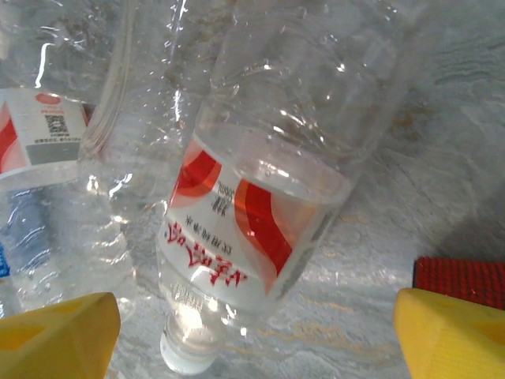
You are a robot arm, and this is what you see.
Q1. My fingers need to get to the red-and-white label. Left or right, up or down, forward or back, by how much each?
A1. left 1 mm / up 26 mm / forward 16 mm

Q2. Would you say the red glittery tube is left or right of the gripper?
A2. right

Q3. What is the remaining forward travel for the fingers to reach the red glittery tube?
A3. 11 mm

